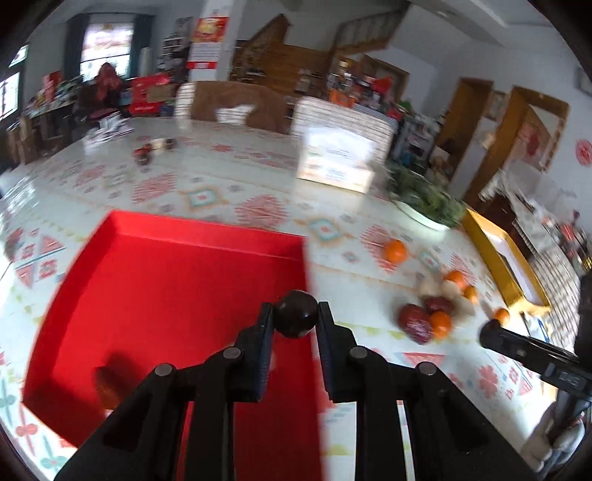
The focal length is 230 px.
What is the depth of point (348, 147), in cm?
40.2
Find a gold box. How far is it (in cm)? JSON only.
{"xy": [476, 224], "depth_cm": 43.6}
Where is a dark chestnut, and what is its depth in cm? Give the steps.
Position in the image: (296, 311)
Opposite edges: (278, 331), (313, 297)
Size in pixels = √((313 − 278)² + (331 − 297)²) = 49 px
Actual size ≈ 2.7 cm
Depth = focal length × actual size ÷ size in pixels = 230 × 2.7 ÷ 49 = 12.7 cm
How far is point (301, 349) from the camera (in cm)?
18.1
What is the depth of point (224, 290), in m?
0.205
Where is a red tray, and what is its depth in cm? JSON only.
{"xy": [157, 289], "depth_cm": 18.4}
